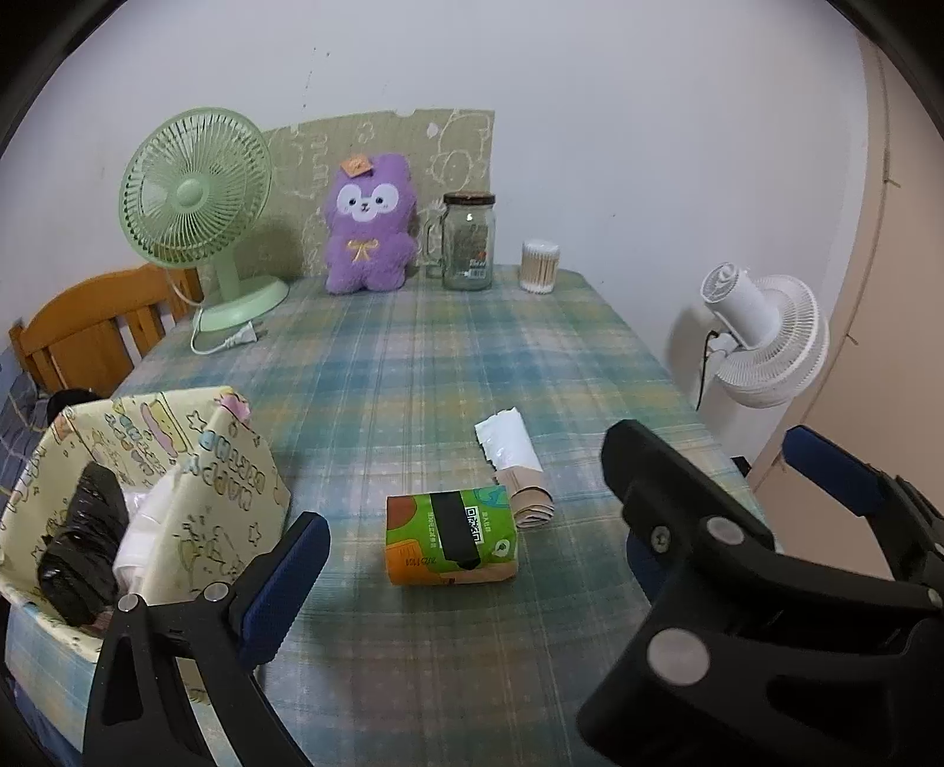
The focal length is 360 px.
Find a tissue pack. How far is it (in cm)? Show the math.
Pixel: (451, 536)
Opposite edges: (385, 545), (516, 530)
Size in the image = sqrt((516 - 385)^2 + (545 - 530)^2) = 132 px
True size: about 7.1 cm
Distance from the camera = focal length * true size / size in the image = 360 * 7.1 / 132 = 19.4 cm
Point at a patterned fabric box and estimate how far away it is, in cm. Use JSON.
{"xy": [224, 472], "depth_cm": 14.2}
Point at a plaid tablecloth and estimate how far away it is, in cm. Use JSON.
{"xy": [413, 354], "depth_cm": 37.2}
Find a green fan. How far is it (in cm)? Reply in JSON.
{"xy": [200, 201], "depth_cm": 28.2}
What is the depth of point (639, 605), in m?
0.18
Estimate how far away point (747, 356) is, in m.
0.54
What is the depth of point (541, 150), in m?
0.47
